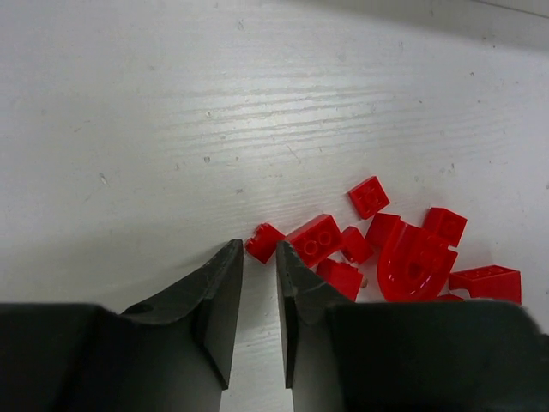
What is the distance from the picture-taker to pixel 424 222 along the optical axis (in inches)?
6.93

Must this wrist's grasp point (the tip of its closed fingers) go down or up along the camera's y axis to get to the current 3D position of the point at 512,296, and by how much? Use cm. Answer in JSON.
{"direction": "down", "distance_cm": 2.9}

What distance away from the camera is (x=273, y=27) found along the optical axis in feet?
0.497

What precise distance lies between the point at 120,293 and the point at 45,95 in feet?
0.279

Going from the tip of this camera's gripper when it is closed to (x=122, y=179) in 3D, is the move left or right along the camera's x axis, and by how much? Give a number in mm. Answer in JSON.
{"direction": "left", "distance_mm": 58}

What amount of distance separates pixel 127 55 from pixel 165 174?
51mm

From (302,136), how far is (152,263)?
0.088 m

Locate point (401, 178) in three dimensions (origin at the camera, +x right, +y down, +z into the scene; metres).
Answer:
(0.064, -0.016, 0.172)

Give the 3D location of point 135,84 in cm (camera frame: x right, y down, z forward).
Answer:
(-5.9, -5.3, 13.9)

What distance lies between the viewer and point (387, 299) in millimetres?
155

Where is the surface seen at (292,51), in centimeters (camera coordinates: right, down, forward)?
(0.8, -7.3, 15.4)

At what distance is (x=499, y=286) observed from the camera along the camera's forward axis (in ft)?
0.566

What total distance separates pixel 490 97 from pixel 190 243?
177 millimetres

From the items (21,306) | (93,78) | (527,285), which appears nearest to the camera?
(21,306)

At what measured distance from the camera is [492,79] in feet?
0.599

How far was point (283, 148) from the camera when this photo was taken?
15.6 cm

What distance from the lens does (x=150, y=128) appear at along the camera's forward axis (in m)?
0.141

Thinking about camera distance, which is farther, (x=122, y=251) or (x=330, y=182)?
(x=330, y=182)

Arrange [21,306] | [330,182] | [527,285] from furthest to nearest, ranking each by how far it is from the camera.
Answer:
[527,285] → [330,182] → [21,306]

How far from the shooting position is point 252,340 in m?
0.157

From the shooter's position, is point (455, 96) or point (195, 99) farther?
point (455, 96)

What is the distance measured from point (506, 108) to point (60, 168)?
0.226 meters

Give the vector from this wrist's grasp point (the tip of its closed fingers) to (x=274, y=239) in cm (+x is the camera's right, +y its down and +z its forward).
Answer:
(0.5, -0.3, 0.4)

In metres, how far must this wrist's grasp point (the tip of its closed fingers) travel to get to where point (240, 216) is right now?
0.017

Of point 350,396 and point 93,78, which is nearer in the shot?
point 350,396

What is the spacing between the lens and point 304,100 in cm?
15.7

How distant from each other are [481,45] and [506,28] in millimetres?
19
